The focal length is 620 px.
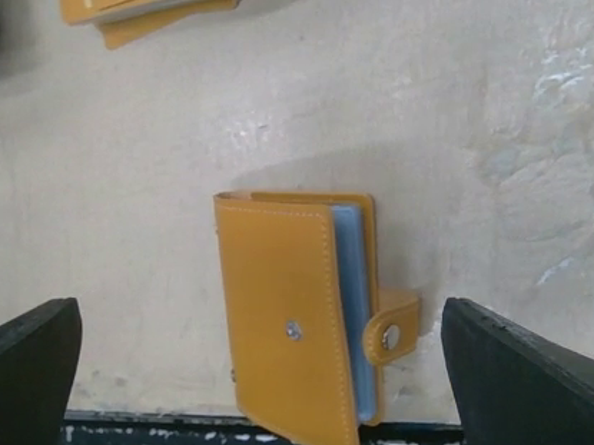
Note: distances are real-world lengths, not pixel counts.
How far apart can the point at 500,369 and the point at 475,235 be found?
13.8cm

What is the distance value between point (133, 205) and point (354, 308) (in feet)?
0.45

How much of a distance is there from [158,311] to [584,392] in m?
0.26

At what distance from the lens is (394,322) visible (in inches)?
9.64

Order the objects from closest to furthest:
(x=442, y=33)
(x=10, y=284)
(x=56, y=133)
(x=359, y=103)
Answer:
1. (x=442, y=33)
2. (x=359, y=103)
3. (x=56, y=133)
4. (x=10, y=284)

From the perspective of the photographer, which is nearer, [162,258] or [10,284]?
[162,258]

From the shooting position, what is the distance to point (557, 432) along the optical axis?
0.09 m

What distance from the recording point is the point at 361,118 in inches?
9.99

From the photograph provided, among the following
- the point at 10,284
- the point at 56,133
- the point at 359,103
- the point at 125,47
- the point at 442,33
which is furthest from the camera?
the point at 10,284

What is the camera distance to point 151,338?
0.33 meters

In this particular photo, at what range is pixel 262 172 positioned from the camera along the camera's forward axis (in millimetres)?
280

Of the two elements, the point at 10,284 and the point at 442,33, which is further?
the point at 10,284

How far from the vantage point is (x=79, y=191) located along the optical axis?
1.100ft

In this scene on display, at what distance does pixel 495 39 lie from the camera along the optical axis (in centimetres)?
22.5

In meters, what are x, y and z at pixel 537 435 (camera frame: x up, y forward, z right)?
(-0.032, 0.096, 0.036)

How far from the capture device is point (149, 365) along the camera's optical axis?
0.34 metres

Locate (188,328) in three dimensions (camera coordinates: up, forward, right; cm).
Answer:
(-5.4, 31.9, -5.7)

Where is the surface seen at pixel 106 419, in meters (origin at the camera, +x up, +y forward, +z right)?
(-0.117, 0.364, -0.113)

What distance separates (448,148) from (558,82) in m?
0.04

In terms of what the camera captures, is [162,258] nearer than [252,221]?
No

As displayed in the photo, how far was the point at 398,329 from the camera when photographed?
0.812 ft

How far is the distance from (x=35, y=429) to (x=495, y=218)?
17.9cm

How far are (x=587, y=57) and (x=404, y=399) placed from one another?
0.15 m
